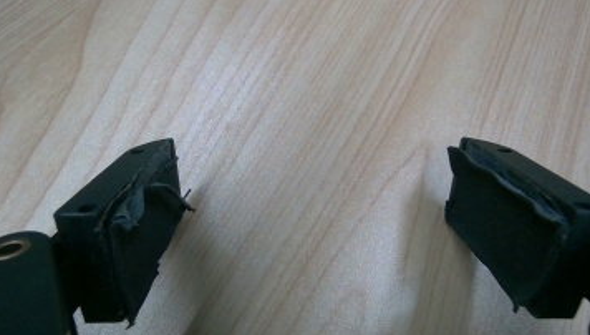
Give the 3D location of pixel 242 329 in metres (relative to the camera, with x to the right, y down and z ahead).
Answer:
(-0.013, 0.040, 0.087)

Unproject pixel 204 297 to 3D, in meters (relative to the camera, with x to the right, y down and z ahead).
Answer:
(-0.023, 0.033, 0.091)

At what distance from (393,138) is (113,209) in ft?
0.266

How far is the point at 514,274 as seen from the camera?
0.229 ft

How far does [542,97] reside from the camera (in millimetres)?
119

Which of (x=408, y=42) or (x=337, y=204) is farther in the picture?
(x=408, y=42)

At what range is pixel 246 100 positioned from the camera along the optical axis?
11.7 cm

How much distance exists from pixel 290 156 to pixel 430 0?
85 millimetres

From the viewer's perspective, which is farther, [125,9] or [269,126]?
[125,9]

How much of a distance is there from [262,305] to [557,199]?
67 millimetres

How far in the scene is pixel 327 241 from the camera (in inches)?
3.83

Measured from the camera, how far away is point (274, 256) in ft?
0.313

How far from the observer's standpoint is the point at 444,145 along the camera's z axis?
11.1cm

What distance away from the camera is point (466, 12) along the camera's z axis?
0.135 meters

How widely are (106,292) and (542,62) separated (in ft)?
0.484

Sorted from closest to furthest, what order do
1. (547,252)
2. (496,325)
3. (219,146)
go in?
(547,252)
(496,325)
(219,146)

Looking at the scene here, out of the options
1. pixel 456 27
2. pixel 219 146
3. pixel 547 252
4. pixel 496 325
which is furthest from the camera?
pixel 456 27

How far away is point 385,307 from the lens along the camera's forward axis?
0.090 meters

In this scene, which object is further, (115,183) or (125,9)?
(125,9)

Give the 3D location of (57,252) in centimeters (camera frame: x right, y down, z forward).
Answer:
(-4.2, 1.5, 6.2)

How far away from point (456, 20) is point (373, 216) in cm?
8.5

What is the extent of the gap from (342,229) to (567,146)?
76mm

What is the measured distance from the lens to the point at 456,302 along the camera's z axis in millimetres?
91
